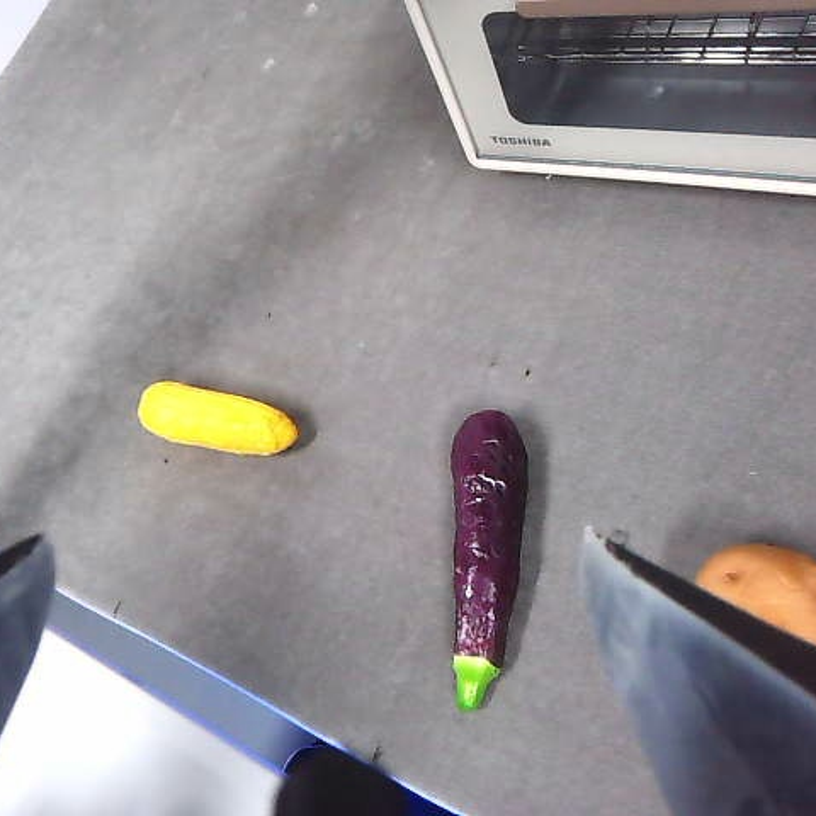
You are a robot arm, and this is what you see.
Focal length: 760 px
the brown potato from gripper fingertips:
29 centimetres
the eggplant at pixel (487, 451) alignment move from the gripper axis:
right by 9 centimetres, down by 11 centimetres
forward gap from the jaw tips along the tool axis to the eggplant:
29 centimetres
